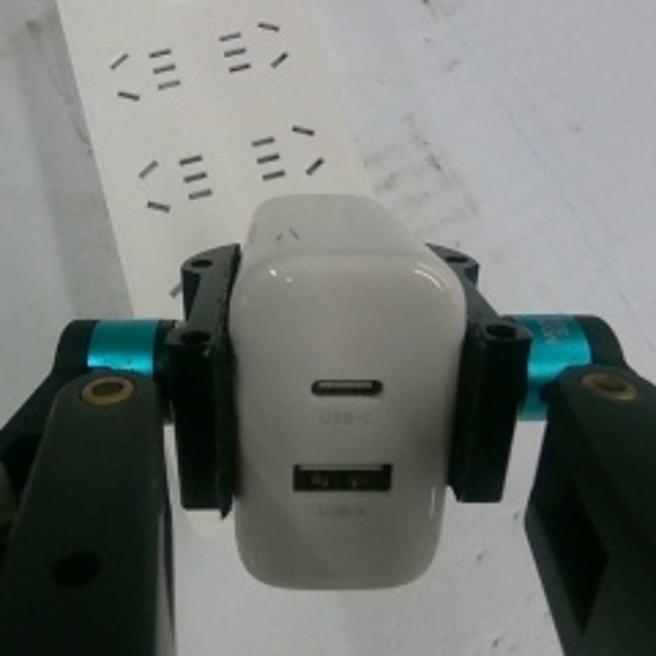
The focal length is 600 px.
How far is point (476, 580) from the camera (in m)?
0.203
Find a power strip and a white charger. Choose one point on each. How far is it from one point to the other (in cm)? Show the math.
Power strip: pixel (214, 107), depth ≈ 20.3 cm
White charger: pixel (345, 315), depth ≈ 8.1 cm
Offset in the image plane ≈ 7.9 cm
Depth offset = 20.3 − 8.1 = 12.2 cm
Total distance = √(offset in the image plane² + depth offset²) = √(7.9² + 12.2²) = 14.5 cm
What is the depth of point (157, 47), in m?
0.207
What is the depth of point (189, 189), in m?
0.196
